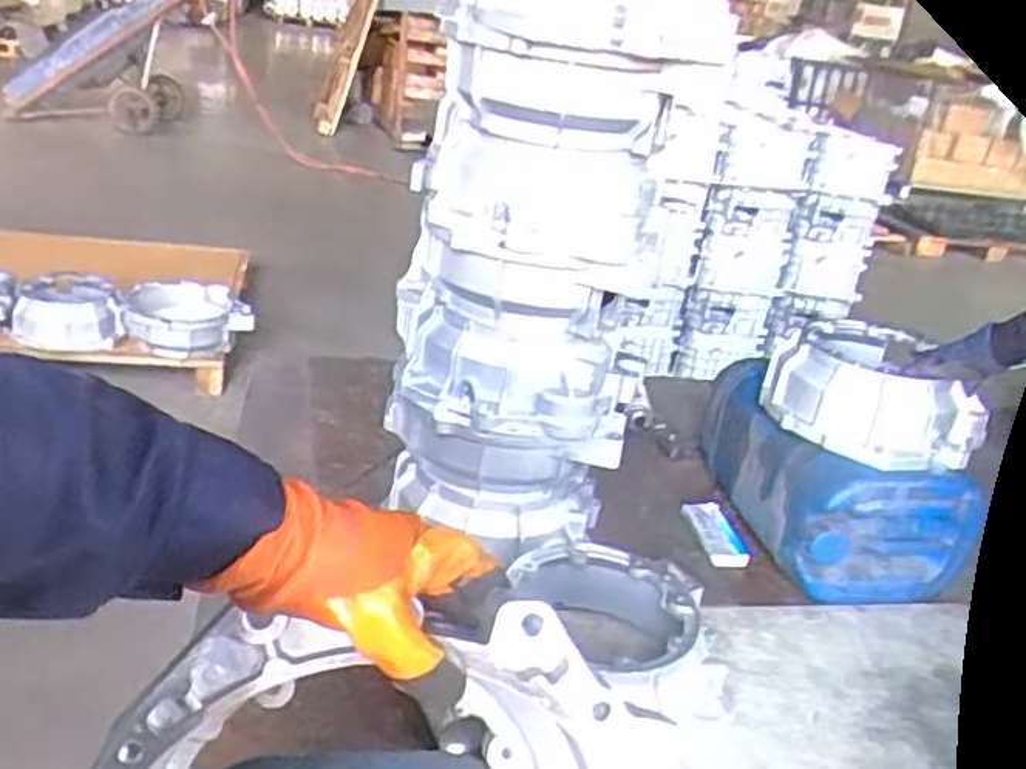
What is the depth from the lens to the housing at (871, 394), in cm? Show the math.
Edge pixels: (768, 356), (985, 435)
True size parallel to the image plane ~ 34.4 cm
Size in pixels = sqrt((985 - 768)**2 + (435 - 356)**2) = 231 px
Focal length ~ 960 px
Distance from the camera = focal length * true size / size in pixels = 960 * 34.4 / 231 = 143.0 cm
